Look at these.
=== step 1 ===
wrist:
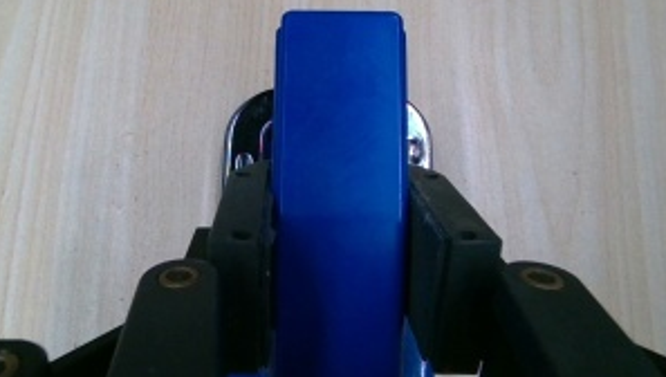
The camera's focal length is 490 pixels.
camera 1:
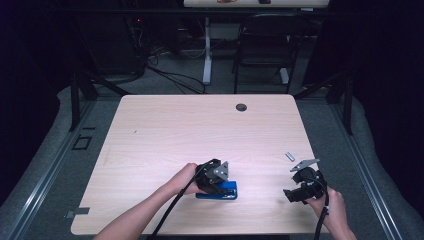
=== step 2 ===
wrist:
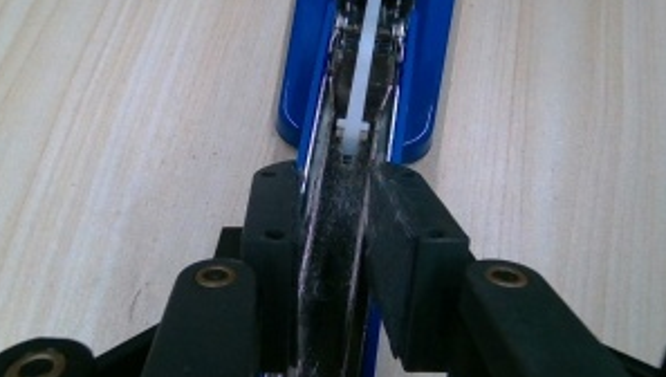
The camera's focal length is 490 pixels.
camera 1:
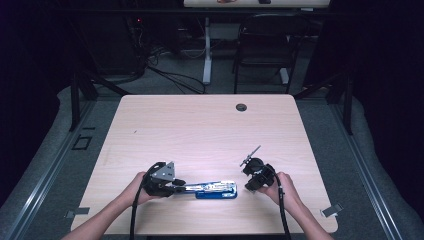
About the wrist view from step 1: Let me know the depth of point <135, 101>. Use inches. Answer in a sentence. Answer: It's about 5.8 inches away.
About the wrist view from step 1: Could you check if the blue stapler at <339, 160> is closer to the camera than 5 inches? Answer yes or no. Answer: Yes
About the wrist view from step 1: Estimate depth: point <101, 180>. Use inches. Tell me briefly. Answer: Roughly 5.6 inches.
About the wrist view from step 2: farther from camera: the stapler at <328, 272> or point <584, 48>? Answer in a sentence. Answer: Point <584, 48>, it's more distant.
